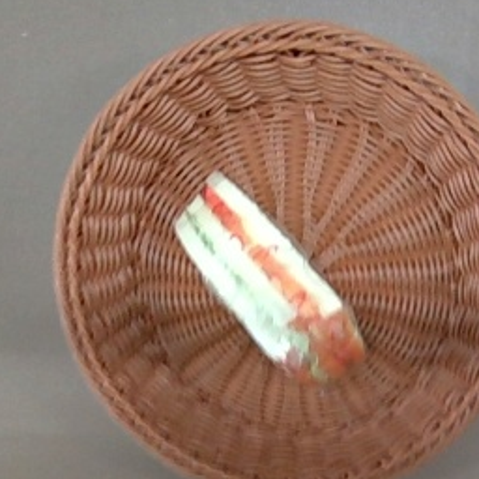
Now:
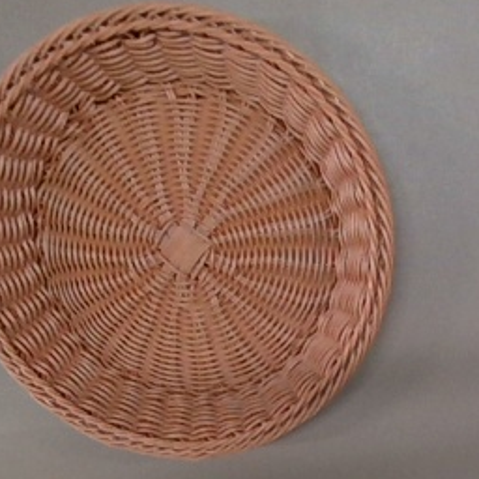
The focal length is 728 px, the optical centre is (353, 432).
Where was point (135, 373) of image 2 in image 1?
[215, 396]
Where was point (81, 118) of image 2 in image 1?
[208, 124]
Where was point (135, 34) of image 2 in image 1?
[295, 53]
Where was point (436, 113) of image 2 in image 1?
out of view
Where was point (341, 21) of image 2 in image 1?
out of view
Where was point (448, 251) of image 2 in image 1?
out of view
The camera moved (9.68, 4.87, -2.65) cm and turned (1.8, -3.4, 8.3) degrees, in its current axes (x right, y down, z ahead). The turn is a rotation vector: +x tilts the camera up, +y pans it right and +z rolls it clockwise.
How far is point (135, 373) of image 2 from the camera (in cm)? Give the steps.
Same point in image 1: (215, 396)
Lens distortion: small
With the camera's turn undone = (215, 396) rotated by (-1.8, 3.4, -8.3) degrees = (257, 436)
Disparity in x = 257 - 135 = 122 px
Pixels from centre = 257 - 353 = -96 px
Depth = (focal length * move right - pixels from centre * move ahead) / disparity = (728 * 9.68 - (-96) * (-2.65)) / 122 = (7047.04 - 254.4) / 122 = 6792.64 / 122 = 55.7 cm
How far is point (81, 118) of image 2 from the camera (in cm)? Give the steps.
Same point in image 1: (208, 124)
Lens distortion: small
With the camera's turn undone = (208, 124) rotated by (-1.8, 3.4, -8.3) degrees = (214, 174)
Disparity in x = 214 - 81 = 133 px
Pixels from centre = 214 - 353 = -139 px
Depth = (focal length * move right - pixels from centre * move ahead) / disparity = (728 * 9.68 - (-139) * (-2.65)) / 133 = (7047.04 - 368.35) / 133 = 6678.69 / 133 = 50.2 cm
